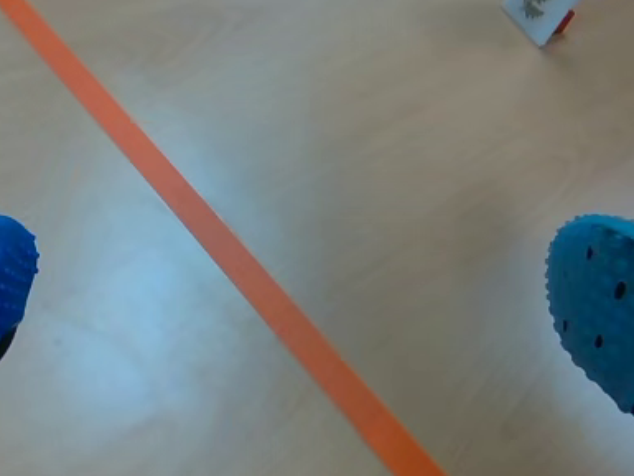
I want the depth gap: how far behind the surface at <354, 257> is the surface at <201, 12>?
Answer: 3.3 inches.
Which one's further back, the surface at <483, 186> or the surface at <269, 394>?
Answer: The surface at <483, 186>.
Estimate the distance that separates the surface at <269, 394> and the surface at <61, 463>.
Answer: 3.8 inches.
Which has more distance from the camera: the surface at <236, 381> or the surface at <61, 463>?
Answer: The surface at <236, 381>.
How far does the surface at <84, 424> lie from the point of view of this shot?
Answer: 10.9 inches.
